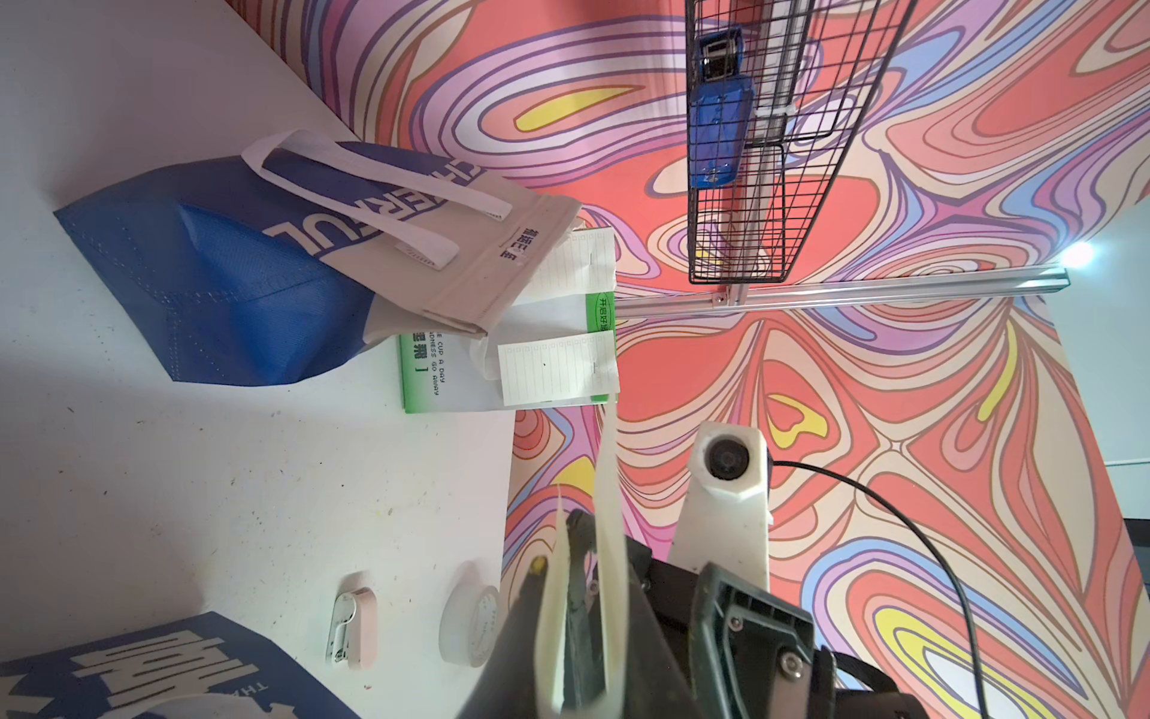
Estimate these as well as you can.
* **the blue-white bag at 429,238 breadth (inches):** 6
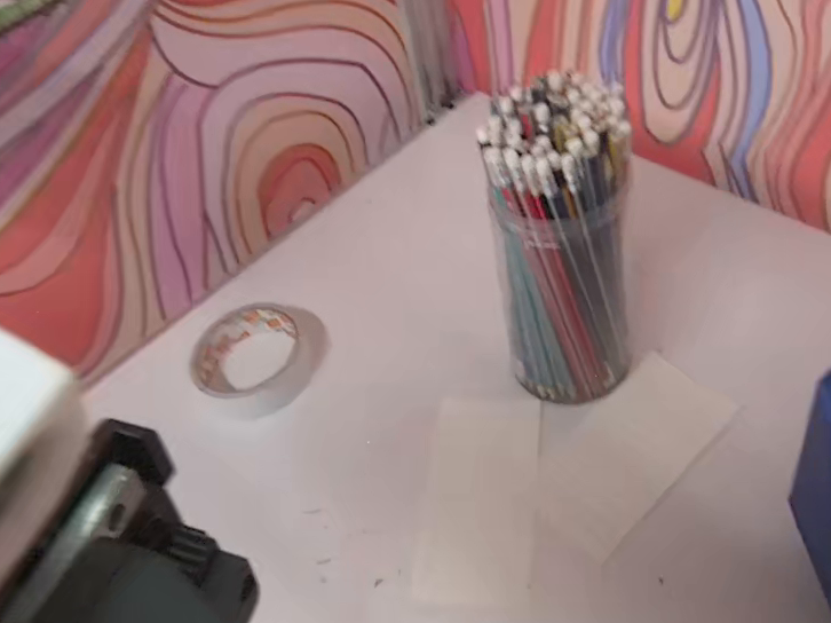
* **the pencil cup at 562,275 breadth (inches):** 3
